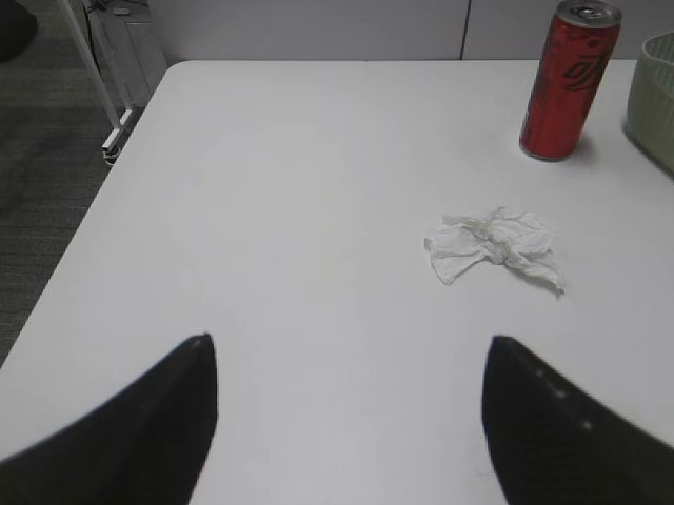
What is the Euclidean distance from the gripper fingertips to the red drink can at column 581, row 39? 41.8cm
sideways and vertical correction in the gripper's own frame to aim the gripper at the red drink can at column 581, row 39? right: 19.6cm, up: 7.5cm
